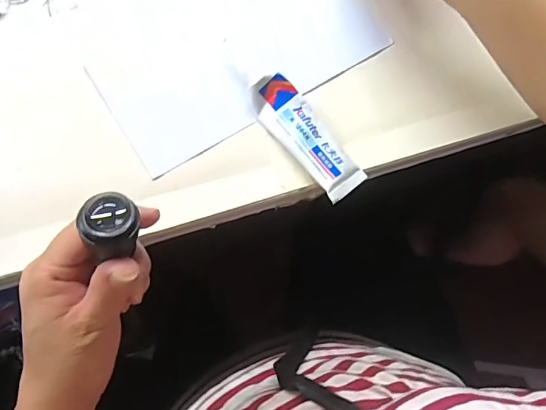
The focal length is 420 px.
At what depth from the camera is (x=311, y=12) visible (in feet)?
1.21

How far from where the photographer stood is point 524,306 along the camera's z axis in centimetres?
91.0

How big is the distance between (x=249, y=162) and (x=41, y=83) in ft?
0.58

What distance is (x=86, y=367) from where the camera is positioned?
21.4 centimetres

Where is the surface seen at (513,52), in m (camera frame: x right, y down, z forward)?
(0.171, -0.110, 0.318)

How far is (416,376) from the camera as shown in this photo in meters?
0.35

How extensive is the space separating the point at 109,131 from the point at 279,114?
0.13 metres

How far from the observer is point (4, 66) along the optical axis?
0.31 meters

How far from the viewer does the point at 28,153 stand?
0.29 metres

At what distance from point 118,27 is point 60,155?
0.12m

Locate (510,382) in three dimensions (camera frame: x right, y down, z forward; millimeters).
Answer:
(458, 342, 929)

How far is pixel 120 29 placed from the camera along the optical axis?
0.33 metres

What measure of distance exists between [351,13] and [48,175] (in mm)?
286

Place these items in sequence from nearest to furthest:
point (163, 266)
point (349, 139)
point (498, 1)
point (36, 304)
point (36, 304), point (498, 1), point (349, 139), point (163, 266)

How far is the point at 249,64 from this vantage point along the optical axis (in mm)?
339

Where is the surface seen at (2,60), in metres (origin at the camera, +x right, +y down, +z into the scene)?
(-0.218, -0.117, 0.310)

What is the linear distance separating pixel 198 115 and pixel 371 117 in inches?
6.27

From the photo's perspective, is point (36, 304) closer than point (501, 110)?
Yes

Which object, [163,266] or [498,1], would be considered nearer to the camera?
[498,1]

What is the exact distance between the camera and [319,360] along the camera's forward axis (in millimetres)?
380

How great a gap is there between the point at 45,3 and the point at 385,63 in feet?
0.97

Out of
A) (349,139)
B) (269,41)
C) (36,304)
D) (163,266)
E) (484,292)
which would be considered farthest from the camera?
(484,292)

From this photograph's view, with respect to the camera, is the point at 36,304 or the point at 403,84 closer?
the point at 36,304
